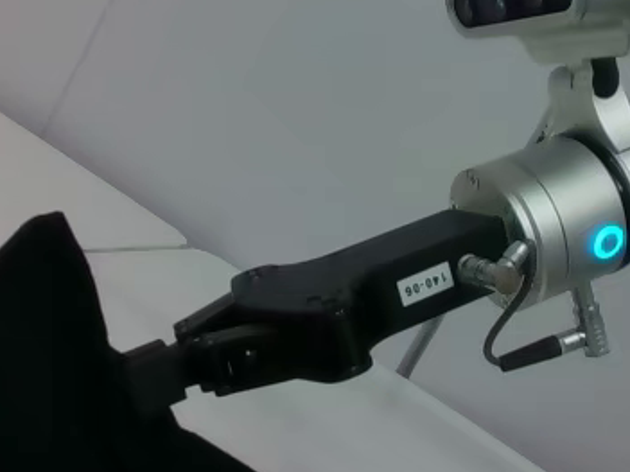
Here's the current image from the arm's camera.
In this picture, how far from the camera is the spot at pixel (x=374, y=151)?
84.4 cm
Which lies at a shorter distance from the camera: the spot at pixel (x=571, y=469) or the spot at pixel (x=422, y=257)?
The spot at pixel (x=422, y=257)
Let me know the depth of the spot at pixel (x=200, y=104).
88.4 cm
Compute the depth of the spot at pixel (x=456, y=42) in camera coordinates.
81.8 cm
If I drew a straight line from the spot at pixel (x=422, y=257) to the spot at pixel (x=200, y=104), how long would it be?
50.4 cm
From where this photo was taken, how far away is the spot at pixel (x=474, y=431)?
81.6 cm
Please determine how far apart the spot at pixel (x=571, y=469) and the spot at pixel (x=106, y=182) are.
42.8 cm
